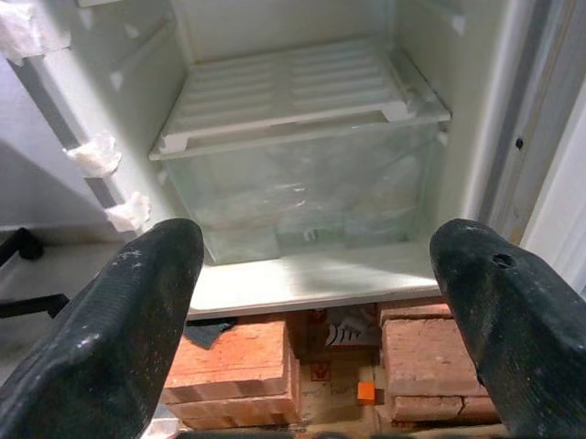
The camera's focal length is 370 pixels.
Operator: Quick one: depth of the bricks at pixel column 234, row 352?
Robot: 56.9 centimeters.
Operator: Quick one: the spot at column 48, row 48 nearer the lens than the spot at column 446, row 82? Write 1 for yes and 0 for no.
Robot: 1
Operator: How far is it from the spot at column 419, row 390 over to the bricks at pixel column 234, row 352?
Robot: 27.2 centimeters.
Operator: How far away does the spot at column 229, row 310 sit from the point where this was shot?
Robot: 57.4 centimeters.
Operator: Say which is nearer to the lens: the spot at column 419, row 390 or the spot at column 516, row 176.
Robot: The spot at column 516, row 176.
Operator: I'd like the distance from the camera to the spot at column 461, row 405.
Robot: 53.2 centimeters.
